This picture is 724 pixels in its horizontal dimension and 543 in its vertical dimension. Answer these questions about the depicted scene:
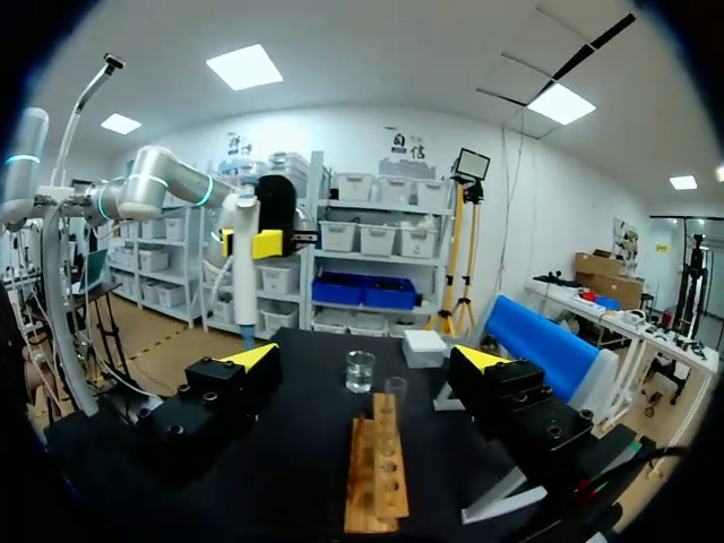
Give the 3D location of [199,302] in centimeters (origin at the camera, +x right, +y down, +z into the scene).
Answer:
(-195.3, 45.4, 227.0)

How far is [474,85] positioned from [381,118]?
42.86 inches

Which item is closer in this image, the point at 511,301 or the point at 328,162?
the point at 511,301

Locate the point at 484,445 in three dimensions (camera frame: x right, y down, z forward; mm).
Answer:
(217, 334, 303)

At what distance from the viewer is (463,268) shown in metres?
2.368

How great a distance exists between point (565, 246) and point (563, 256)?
13.6cm

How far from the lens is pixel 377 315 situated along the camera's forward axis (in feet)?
7.416

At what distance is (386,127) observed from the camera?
2.295m

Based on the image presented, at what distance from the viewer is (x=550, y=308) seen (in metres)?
2.321

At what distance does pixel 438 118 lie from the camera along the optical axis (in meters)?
2.258

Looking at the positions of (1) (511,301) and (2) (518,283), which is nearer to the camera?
(1) (511,301)

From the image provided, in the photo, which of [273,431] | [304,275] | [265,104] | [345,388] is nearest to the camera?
[273,431]

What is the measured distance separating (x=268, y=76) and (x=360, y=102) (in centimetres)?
106.9

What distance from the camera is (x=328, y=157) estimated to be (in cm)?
235.4

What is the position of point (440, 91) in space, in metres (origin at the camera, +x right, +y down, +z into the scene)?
(0.731, -1.709, 1.828)

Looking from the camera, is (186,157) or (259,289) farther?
(186,157)

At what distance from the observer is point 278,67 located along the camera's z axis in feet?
4.945

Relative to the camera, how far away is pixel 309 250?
192.7 centimetres

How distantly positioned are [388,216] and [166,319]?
2868mm

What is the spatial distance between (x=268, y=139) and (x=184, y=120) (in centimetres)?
148.7

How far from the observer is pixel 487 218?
2.345m

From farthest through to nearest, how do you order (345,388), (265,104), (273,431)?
(265,104) → (345,388) → (273,431)

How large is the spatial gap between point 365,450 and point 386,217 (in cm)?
215.1
